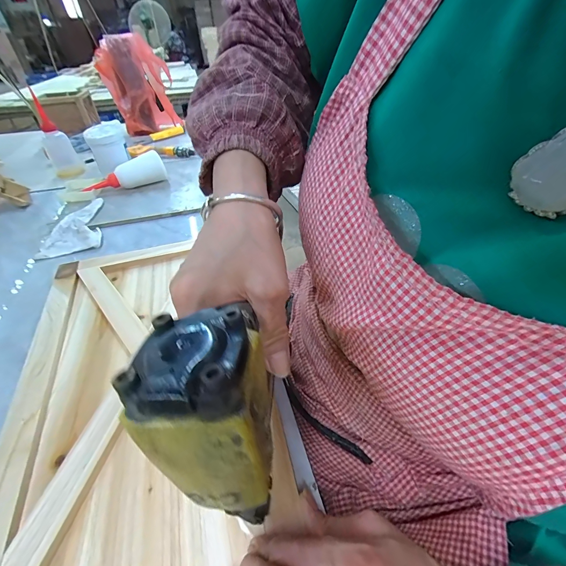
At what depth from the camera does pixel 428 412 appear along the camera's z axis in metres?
0.144

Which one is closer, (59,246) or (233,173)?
(233,173)

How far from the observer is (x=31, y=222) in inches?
22.93

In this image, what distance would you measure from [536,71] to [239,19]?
8.42 inches

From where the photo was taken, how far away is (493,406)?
122mm

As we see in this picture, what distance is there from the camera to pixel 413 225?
150mm

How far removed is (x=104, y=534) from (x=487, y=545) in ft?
0.843

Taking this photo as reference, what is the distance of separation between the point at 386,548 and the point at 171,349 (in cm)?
16.5

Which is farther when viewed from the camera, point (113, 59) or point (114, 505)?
point (113, 59)

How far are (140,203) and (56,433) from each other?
472mm

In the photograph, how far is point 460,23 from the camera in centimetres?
13.0

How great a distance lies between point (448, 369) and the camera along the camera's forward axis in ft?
0.438

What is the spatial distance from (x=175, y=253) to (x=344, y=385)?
12.77 inches

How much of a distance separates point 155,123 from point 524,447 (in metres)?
1.256

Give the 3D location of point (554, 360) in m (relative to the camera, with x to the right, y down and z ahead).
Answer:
(0.097, 0.028, 0.108)

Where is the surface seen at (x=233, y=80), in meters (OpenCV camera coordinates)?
(-0.035, -0.143, 0.213)

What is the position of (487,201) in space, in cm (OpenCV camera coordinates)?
(9.0, -3.6, 13.2)

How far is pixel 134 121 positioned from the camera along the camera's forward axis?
972 mm

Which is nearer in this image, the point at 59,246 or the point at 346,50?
the point at 346,50

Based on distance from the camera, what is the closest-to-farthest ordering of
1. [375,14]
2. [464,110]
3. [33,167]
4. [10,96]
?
[464,110] < [375,14] < [33,167] < [10,96]

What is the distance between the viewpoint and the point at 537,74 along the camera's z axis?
0.115 m

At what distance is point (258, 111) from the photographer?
0.661 feet

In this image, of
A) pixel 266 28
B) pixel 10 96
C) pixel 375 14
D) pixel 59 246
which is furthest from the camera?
pixel 10 96
